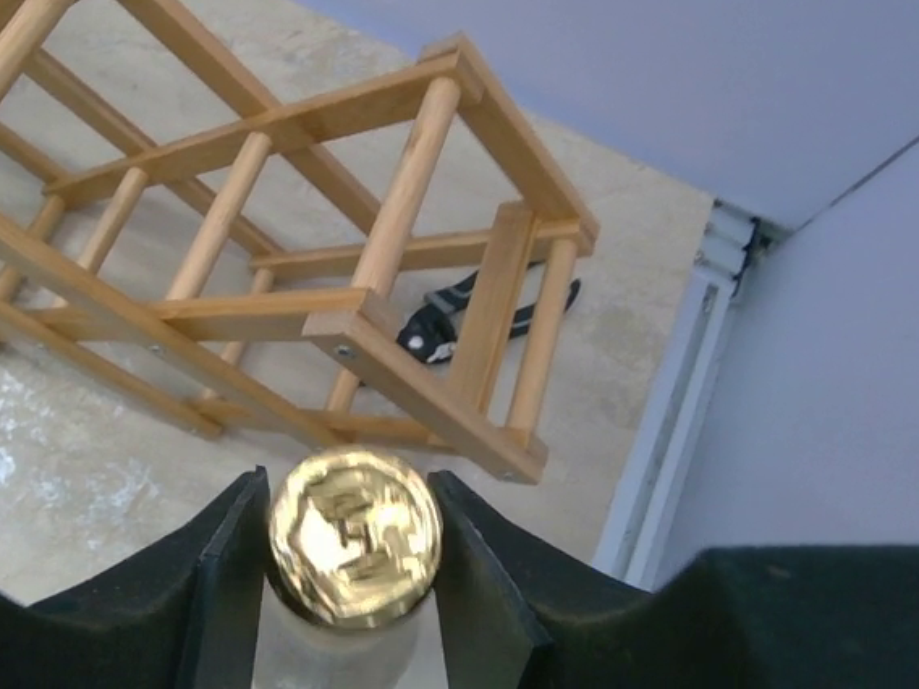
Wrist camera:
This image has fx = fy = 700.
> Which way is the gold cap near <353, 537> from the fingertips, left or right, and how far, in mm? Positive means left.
-1
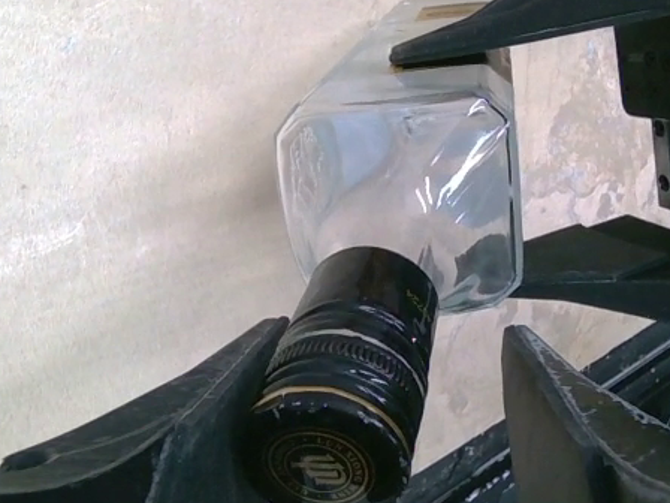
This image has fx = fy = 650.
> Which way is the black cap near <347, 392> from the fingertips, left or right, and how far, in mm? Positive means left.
6
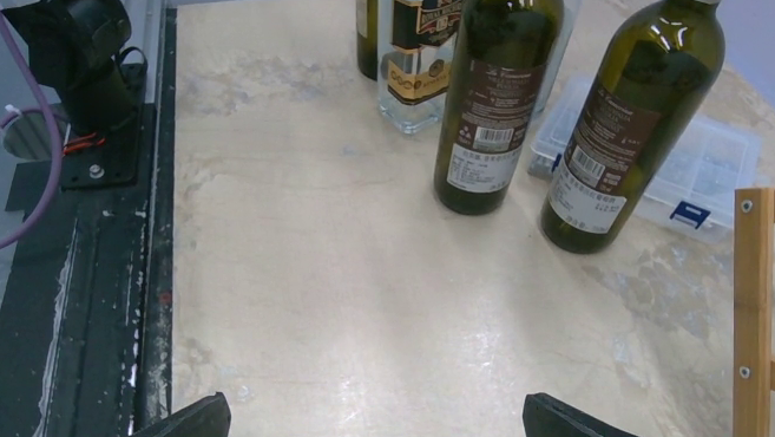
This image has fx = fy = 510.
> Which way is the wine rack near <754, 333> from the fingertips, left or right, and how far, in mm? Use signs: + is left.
-230
